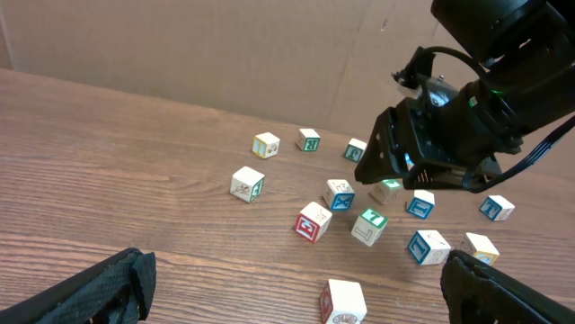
In a depth map coloured red for near and blue for far, would the yellow-faced cube at (266, 140) be redder than the block at (342, 301)? Answer: No.
From the viewpoint of someone facing the lens, which side is the block at (342, 301) on when compared to the pale wooden cube at (246, 188), right or left? Answer: Left.
If the yellow-faced cube at (266, 140) were shoved straight away from the green-lettered cube at (370, 223), which way would it slide in the camera's view, right or left? Answer: Left.
If you packed items into a bag while scanning the picture left to right, would the green-lettered cube at (370, 223) go in after the yellow-faced cube at (266, 140)? Answer: Yes.
If you stood facing the lens, would the pale wooden cube at (246, 188) be on your right compared to the block at (342, 301)? Answer: Yes.
If this were one lens of a stereo pair, which would show the larger disparity between left and right images: the yellow-faced cube at (266, 140) or the block at (342, 301)? Answer: The block.
